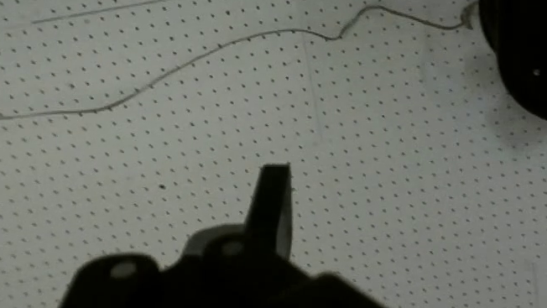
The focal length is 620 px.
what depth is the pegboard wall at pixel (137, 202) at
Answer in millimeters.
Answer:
652 mm
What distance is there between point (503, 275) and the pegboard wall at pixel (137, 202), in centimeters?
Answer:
40.1 cm
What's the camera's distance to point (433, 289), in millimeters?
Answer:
678 mm
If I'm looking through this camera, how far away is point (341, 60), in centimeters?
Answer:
58.1 cm
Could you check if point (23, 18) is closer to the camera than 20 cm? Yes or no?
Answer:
no
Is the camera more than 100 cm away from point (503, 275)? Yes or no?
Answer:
no
